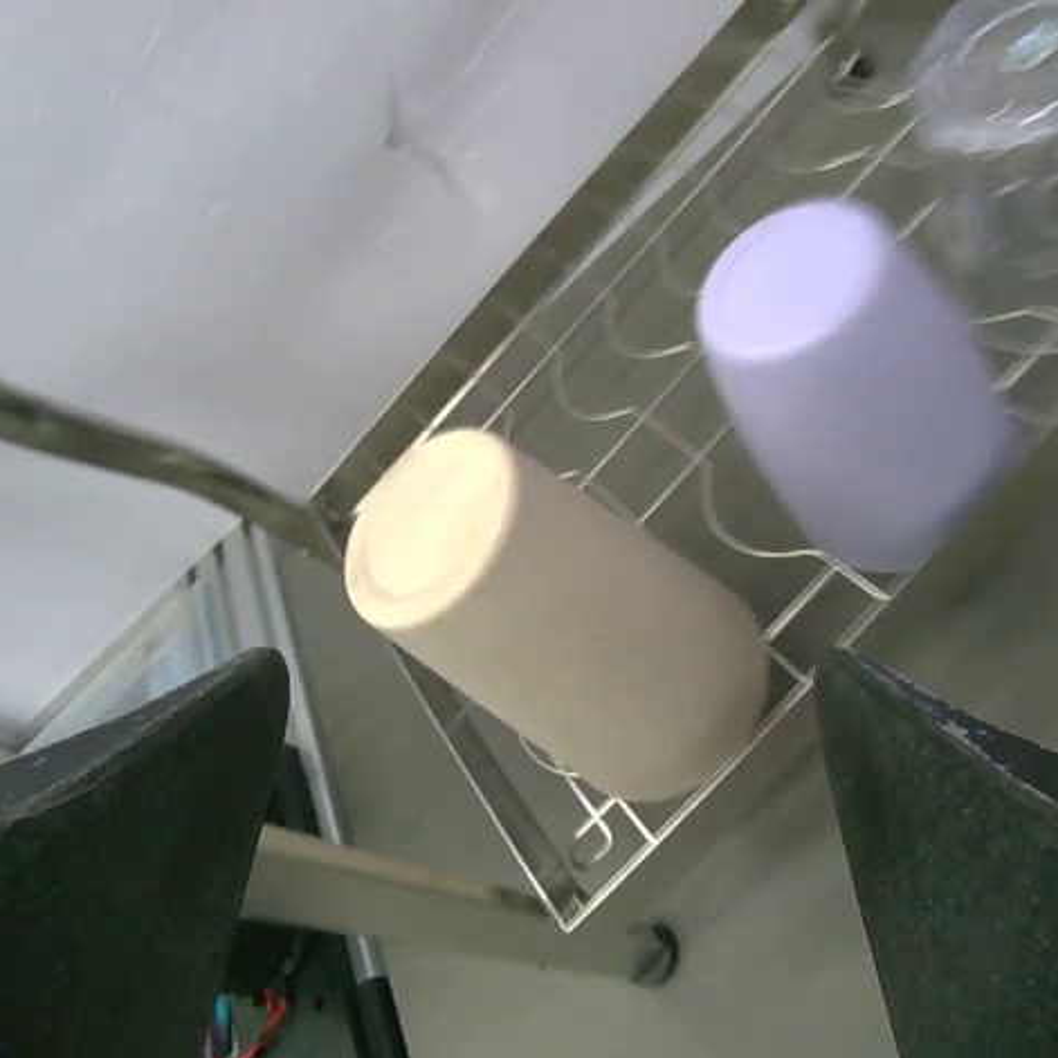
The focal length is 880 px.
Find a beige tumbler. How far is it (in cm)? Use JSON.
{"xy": [515, 585], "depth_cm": 22.8}
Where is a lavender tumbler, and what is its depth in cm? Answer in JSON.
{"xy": [854, 376], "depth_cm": 23.1}
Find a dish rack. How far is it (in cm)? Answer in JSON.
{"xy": [589, 376], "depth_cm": 50.2}
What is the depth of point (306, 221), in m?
0.539
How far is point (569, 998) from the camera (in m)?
0.347
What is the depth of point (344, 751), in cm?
48.1
